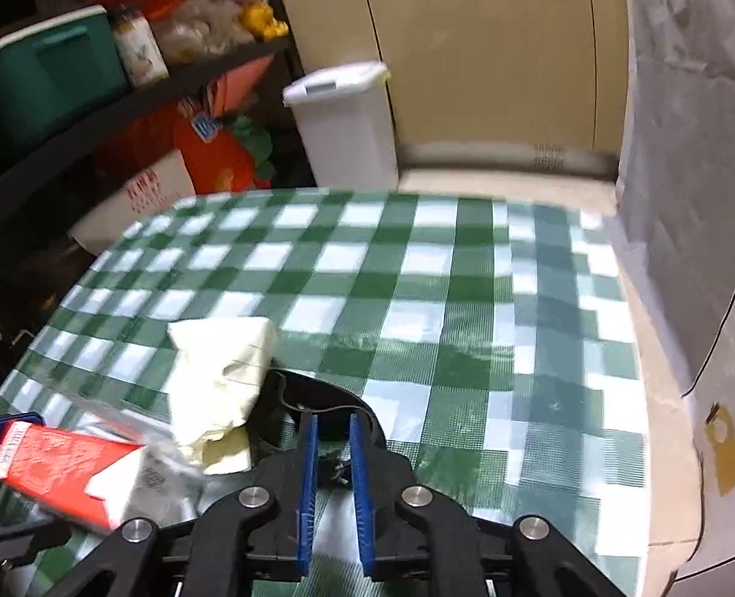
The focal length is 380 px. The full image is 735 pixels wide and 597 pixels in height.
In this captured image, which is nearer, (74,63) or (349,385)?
(349,385)

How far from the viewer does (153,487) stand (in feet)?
0.386

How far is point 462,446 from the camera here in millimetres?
152

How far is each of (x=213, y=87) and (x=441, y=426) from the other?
71.0 centimetres

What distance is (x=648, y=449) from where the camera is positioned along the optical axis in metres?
0.129

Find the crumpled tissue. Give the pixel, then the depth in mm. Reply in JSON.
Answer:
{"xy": [222, 385], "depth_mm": 138}

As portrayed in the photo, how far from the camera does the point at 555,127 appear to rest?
0.846 m

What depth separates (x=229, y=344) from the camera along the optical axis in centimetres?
15.0

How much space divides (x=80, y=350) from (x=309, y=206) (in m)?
0.236

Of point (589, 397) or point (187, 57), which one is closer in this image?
point (589, 397)

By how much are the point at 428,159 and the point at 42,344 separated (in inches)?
39.06

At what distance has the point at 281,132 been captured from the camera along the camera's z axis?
3.142ft

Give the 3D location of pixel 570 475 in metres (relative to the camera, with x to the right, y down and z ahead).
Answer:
(0.087, 0.071, 0.130)

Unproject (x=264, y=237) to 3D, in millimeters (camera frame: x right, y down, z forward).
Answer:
(-85, -52, 308)

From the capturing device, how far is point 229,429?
130mm

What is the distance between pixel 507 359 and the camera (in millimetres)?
180

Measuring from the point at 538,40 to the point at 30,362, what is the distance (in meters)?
1.090

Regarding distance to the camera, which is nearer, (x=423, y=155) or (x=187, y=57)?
(x=187, y=57)
